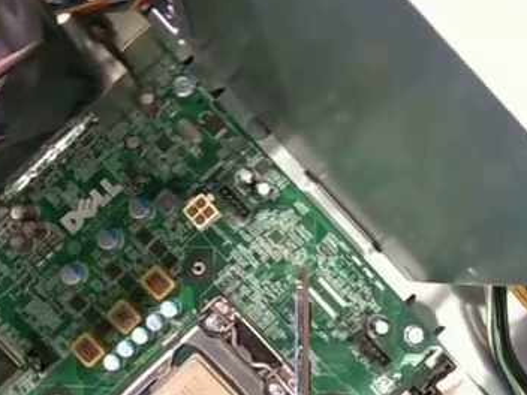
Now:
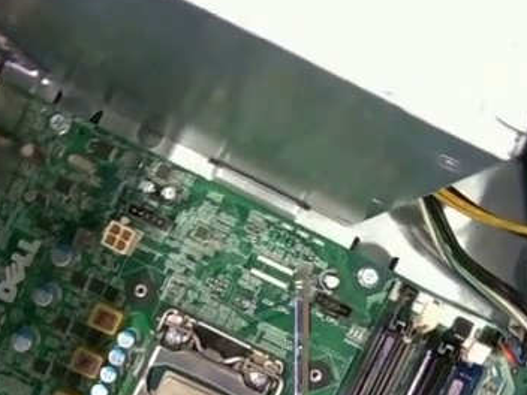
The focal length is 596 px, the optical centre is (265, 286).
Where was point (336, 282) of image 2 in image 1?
[385, 329]
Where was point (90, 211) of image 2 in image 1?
[179, 177]
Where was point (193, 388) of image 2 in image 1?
[215, 378]
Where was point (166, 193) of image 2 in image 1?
[260, 188]
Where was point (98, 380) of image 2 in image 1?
[127, 337]
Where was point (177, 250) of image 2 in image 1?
[247, 244]
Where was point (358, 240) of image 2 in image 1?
[414, 297]
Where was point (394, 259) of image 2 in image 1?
[440, 327]
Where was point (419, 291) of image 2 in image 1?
[457, 366]
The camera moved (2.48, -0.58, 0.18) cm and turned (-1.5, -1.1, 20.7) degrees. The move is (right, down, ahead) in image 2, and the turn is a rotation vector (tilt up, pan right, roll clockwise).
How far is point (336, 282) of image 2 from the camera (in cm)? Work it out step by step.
In image 1: (385, 329)
Lens distortion: small
Corrected for the turn = (385, 329) rotated by (1.5, 1.1, -20.7) degrees = (401, 266)
Disparity in x = 401 − 336 = 65 px
Pixels from centre = 401 − 265 = 136 px
Depth = (focal length × move right − pixels from centre × move ahead) ÷ disparity = (596 × 2.48 − 136 × 0.18) ÷ 65 = (1478.08 − 24.48) ÷ 65 = 1453.6 ÷ 65 = 22.4 cm
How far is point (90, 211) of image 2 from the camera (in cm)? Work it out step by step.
In image 1: (179, 177)
Lens distortion: small
Corrected for the turn = (179, 177) rotated by (1.5, 1.1, -20.7) degrees = (154, 197)
Disparity in x = 154 − 90 = 64 px
Pixels from centre = 154 − 265 = -111 px
Depth = (focal length × move right − pixels from centre × move ahead) ÷ disparity = (596 × 2.48 − (-111) × 0.18) ÷ 64 = (1478.08 − (-19.98)) ÷ 64 = 1498.06 ÷ 64 = 23.4 cm
